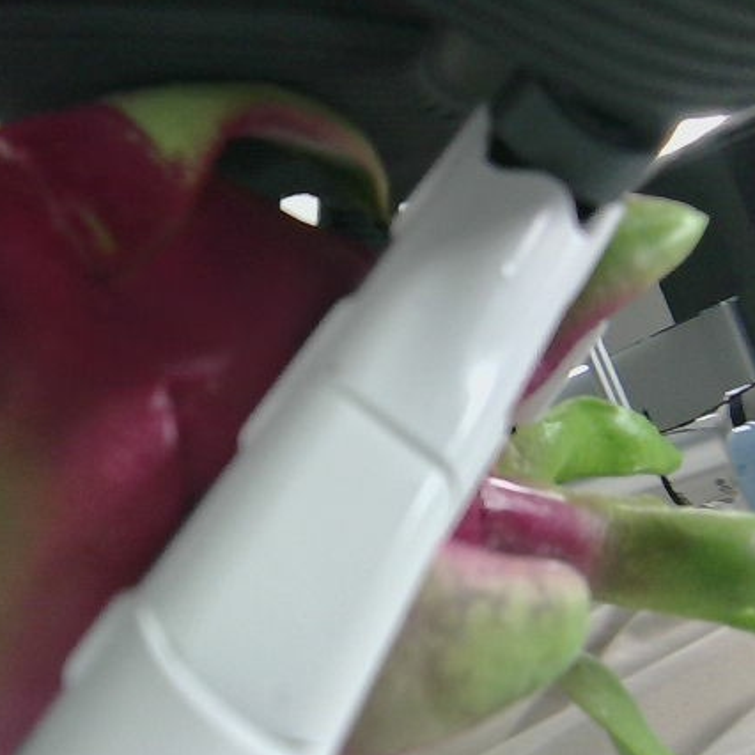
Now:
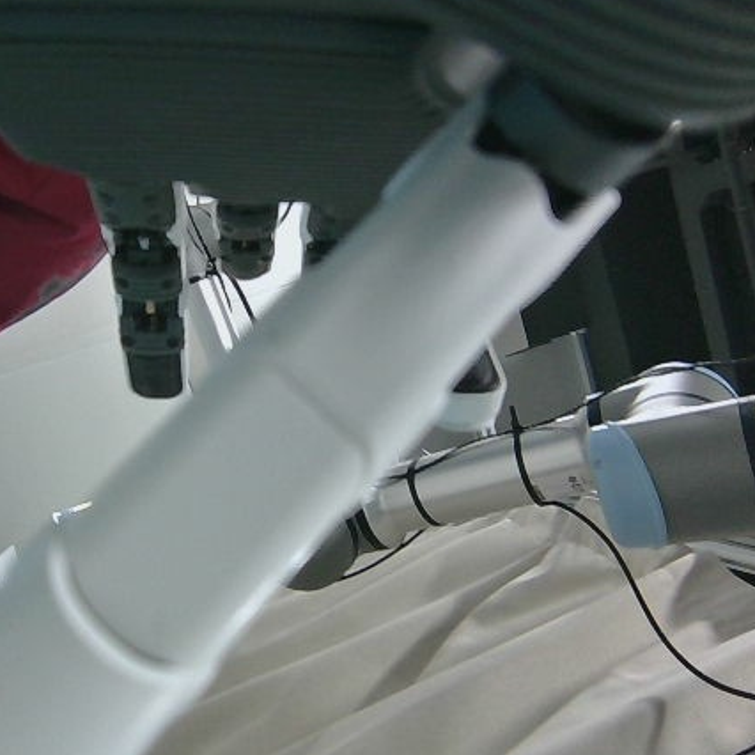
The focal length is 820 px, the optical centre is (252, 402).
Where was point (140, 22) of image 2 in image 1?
moved
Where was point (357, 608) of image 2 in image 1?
hidden
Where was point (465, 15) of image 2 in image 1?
on the gripper
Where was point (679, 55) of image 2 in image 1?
on the gripper
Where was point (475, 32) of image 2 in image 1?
on the gripper
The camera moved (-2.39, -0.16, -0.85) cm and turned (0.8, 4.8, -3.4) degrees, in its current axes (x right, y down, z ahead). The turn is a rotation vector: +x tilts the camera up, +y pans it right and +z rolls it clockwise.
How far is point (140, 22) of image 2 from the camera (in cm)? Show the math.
Same point in image 1: it moved, so can't triangulate
Depth by eye ≈ 7.7 cm
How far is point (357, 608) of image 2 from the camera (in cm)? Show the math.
Same point in image 1: hidden, so can't triangulate
Depth by eye ≈ 109.2 cm
